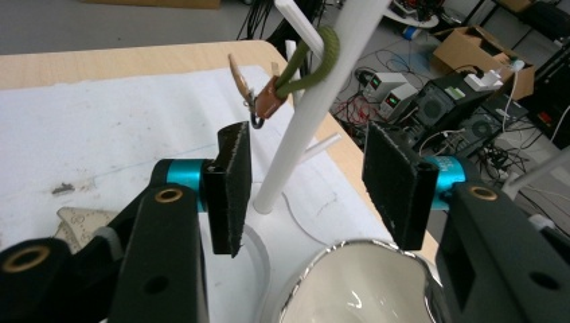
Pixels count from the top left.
<question>How far is the surface at (343, 113) from where the picture was taken?</question>
<answer>61.2 in</answer>
<question>distance camera the slim white upright stand located at (309, 106)</question>
<answer>7.3 in</answer>
<question>What distance separates the surface at (416, 26) from the camera?</question>
<answer>91.0 in</answer>
<question>How far does the surface at (123, 189) lie from the point of view of this shot?</question>
<answer>10.9 in</answer>
<question>Please identify which of the surface at (213, 209) and the surface at (414, 76) is nearest the camera.</question>
<answer>The surface at (213, 209)</answer>
<question>Estimate the real-world distance between the surface at (416, 26) and the slim white upright stand located at (309, 106).</question>
<answer>101.6 in</answer>
